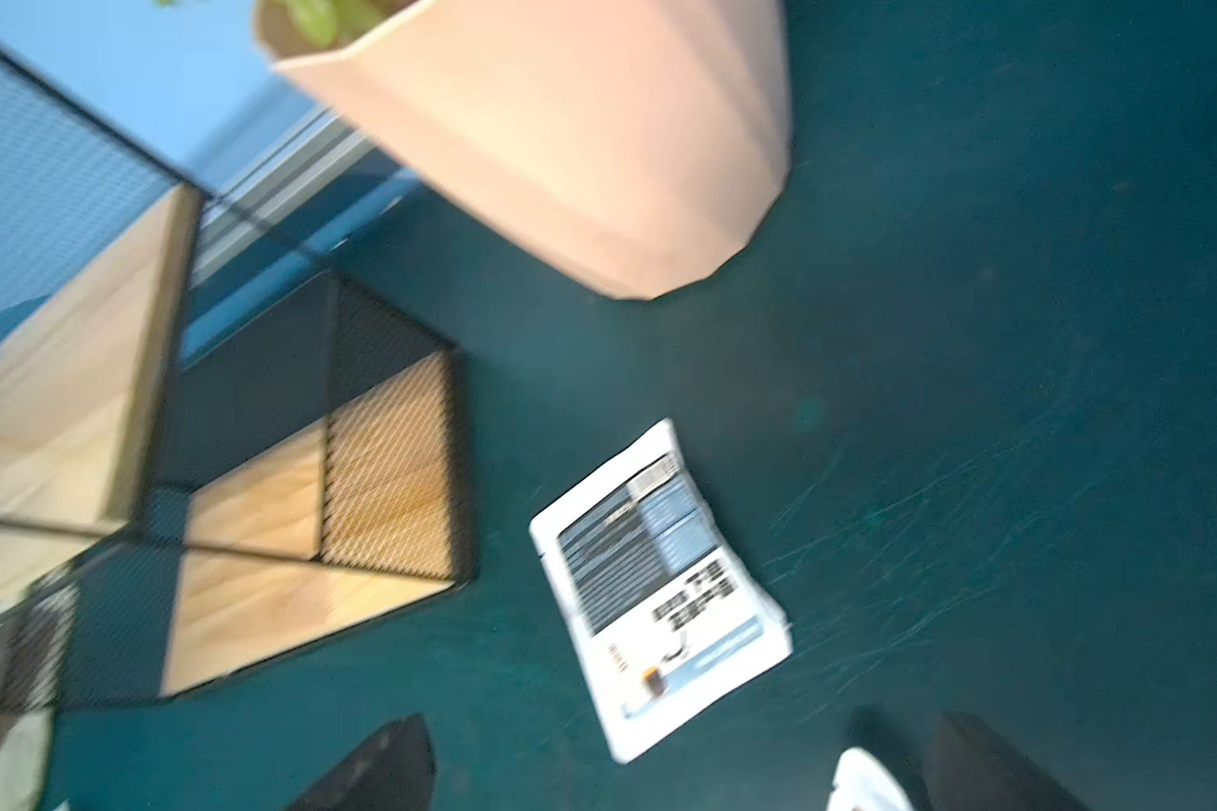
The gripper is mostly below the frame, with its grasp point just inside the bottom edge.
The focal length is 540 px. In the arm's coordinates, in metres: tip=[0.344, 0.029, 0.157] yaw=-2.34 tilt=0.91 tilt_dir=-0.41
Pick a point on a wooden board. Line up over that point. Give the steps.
Wooden board: pixel (55, 469)
Where the gripper would land: (831, 713)
Offset right in the image ≈ -0.270 m
Offset up in the image ≈ 0.084 m
Image right, in the arm's axes = (cos(yaw), sin(yaw)) = (cos(-2.34), sin(-2.34)) = (-0.696, -0.718)
Image up, in the arm's axes = (-sin(yaw), cos(yaw)) = (0.718, -0.696)
Move = offset right * image right + offset up * image up = -0.270 * (-0.696, -0.718) + 0.084 * (0.718, -0.696) = (0.248, 0.135) m
New position = tip + move = (0.344, 0.029) + (0.248, 0.135) = (0.592, 0.164) m
Length of the move = sqrt(0.248^2 + 0.135^2) = 0.282 m
Already lined up (within 0.02 m)? 0.282 >= 0.02, so no
